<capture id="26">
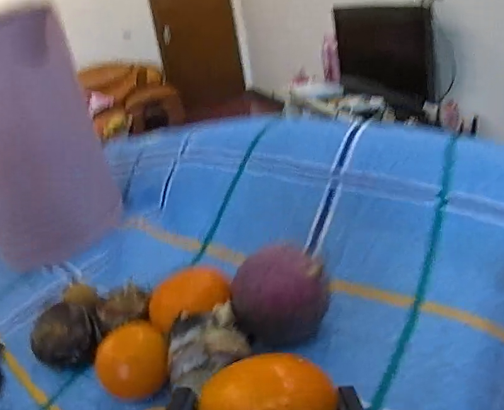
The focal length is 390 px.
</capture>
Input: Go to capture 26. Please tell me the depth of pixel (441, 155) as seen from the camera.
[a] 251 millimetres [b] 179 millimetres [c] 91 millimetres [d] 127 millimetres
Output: [a] 251 millimetres
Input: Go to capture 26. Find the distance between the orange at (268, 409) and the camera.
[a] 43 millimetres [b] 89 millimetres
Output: [b] 89 millimetres
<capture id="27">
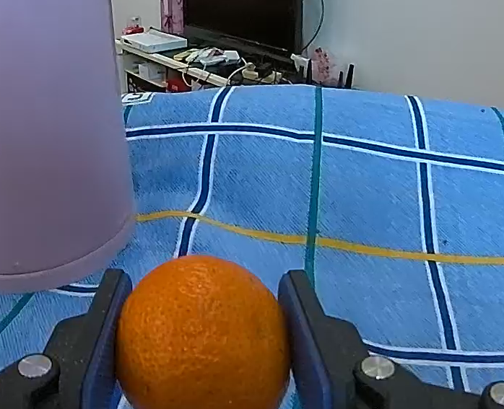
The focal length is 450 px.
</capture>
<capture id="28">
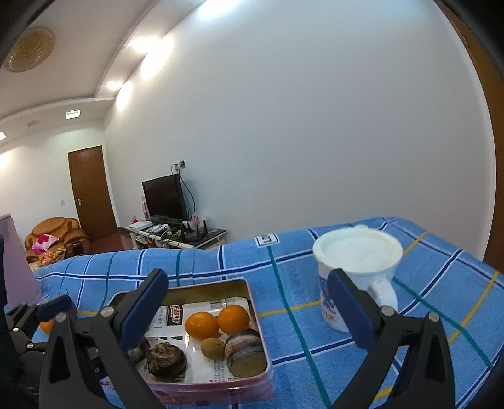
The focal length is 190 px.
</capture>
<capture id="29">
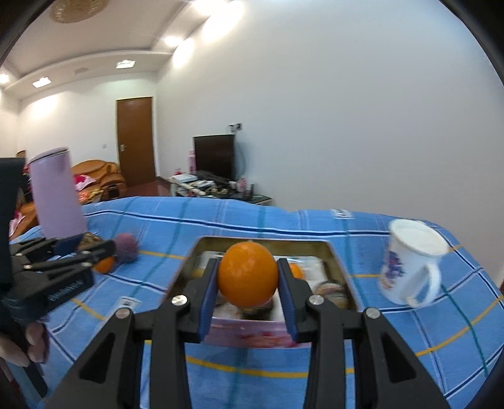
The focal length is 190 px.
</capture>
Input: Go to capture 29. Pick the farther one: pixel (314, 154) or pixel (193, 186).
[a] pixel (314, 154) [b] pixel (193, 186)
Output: [b] pixel (193, 186)
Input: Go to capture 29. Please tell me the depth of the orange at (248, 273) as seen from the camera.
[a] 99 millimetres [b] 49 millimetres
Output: [a] 99 millimetres
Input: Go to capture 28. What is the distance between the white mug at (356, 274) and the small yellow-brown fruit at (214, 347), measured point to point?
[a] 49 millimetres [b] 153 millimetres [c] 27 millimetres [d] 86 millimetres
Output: [b] 153 millimetres
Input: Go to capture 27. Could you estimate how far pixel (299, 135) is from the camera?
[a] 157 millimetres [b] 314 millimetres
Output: [b] 314 millimetres
